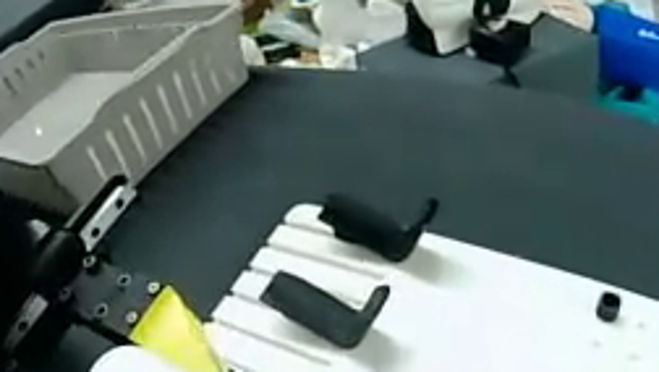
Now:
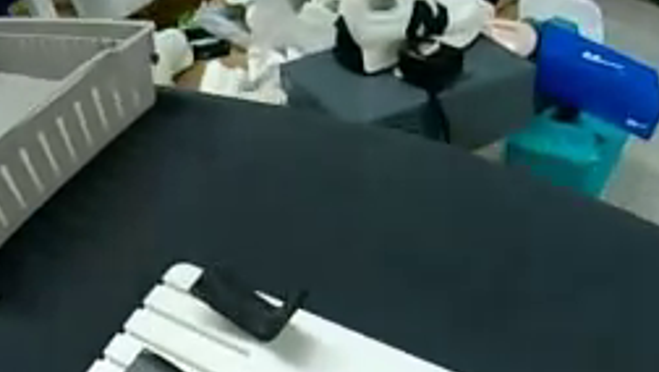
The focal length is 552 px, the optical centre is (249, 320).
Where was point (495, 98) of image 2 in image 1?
[565, 70]
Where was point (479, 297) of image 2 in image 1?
[594, 213]
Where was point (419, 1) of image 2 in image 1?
out of view
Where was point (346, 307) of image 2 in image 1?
[469, 228]
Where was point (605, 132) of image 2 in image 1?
out of view
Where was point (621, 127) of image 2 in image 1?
out of view
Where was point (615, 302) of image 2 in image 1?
out of view
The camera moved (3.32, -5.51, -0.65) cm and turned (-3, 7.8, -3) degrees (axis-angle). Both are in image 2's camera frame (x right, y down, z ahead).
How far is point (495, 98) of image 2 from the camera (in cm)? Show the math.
Match in image 1: (565, 70)
Lens distortion: too large to triangulate
Estimated depth ≈ 66.1 cm
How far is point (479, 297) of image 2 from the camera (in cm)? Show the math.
Match in image 1: (594, 213)
Lens distortion: too large to triangulate
Estimated depth ≈ 30.8 cm
